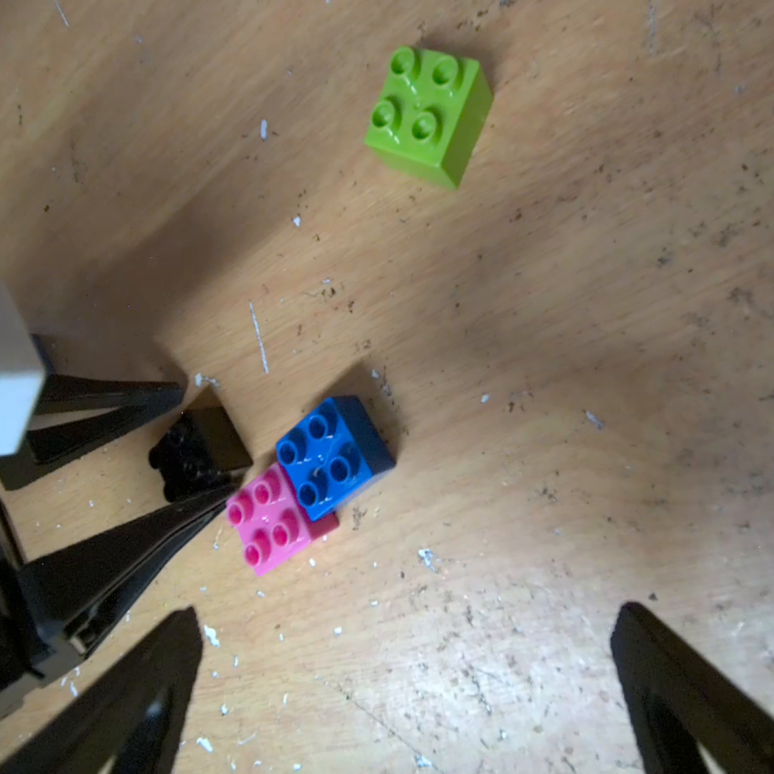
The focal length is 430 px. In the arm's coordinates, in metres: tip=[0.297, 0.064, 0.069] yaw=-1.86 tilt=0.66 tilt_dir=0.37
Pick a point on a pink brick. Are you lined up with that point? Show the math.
Pink brick: at (265, 511)
Spot straight below the gripper: (472, 546)
Offset right in the image ≈ -0.077 m
Offset up in the image ≈ 0.006 m
Image right, in the arm's axes = (cos(yaw), sin(yaw)) = (cos(-1.86), sin(-1.86)) = (-0.285, -0.958)
Image up, in the arm's axes = (-sin(yaw), cos(yaw)) = (0.958, -0.285)
Move = offset right × image right + offset up × image up = -0.077 × (-0.285, -0.958) + 0.006 × (0.958, -0.285) = (0.028, 0.072) m
New position = tip + move = (0.297, 0.064) + (0.028, 0.072) = (0.325, 0.136) m
Length of the move = √(0.028² + 0.072²) = 0.077 m
Lined up (within 0.02 m)? 0.077 ≥ 0.02, so no
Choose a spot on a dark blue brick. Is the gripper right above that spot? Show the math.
Dark blue brick: at (333, 455)
Spot straight below the gripper: (472, 546)
Offset right in the image ≈ -0.045 m
Offset up in the image ≈ 0.028 m
Image right, in the arm's axes = (cos(yaw), sin(yaw)) = (cos(-1.86), sin(-1.86)) = (-0.285, -0.958)
Image up, in the arm's axes = (-sin(yaw), cos(yaw)) = (0.958, -0.285)
Move = offset right × image right + offset up × image up = -0.045 × (-0.285, -0.958) + 0.028 × (0.958, -0.285) = (0.040, 0.035) m
New position = tip + move = (0.297, 0.064) + (0.040, 0.035) = (0.337, 0.099) m
Length of the move = √(0.040² + 0.035²) = 0.053 m
Lined up (within 0.02 m)? 0.053 ≥ 0.02, so no
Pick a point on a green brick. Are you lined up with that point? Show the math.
Green brick: at (428, 117)
Spot straight below the gripper: (472, 546)
Offset right in the image ≈ -0.007 m
Offset up in the image ≈ 0.131 m
Image right, in the arm's axes = (cos(yaw), sin(yaw)) = (cos(-1.86), sin(-1.86)) = (-0.285, -0.958)
Image up, in the arm's axes = (-sin(yaw), cos(yaw)) = (0.958, -0.285)
Move = offset right × image right + offset up × image up = -0.007 × (-0.285, -0.958) + 0.131 × (0.958, -0.285) = (0.127, -0.031) m
New position = tip + move = (0.297, 0.064) + (0.127, -0.031) = (0.424, 0.033) m
Length of the move = √(0.127² + (-0.031)²) = 0.131 m
Lined up (within 0.02 m)? 0.131 ≥ 0.02, so no
